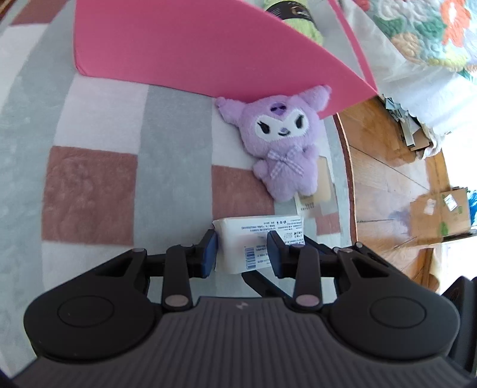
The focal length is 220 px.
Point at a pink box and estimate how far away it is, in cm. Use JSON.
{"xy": [190, 45], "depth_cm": 13.3}
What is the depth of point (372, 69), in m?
0.343
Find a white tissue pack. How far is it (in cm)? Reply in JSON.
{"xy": [255, 239], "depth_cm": 15.2}
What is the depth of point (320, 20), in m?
0.254
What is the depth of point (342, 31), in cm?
22.8
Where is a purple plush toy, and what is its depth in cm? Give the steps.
Position in the image: (283, 143)
Endpoints: (272, 96), (285, 201)
Size in the image = √((285 - 272)² + (201 - 96)²) = 106 px
True size ≈ 10.0 cm
Depth = focal length × true size / size in the image = 220 × 10.0 / 106 = 20.8 cm
